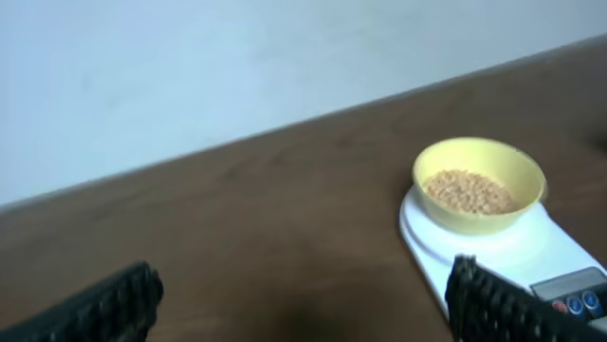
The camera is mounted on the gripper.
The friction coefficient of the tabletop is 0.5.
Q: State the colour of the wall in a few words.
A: Pale bluish white
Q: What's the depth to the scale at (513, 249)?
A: From where the picture was taken, the scale at (513, 249) is about 30.2 centimeters away.
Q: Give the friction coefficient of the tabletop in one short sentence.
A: The tabletop's friction coefficient is 0.5.
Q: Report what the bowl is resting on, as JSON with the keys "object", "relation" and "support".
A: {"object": "bowl", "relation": "on", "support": "scale"}
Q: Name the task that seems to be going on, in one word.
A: Weighing
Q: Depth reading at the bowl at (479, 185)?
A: Looking through the camera, the bowl at (479, 185) is about 34.7 centimeters away.
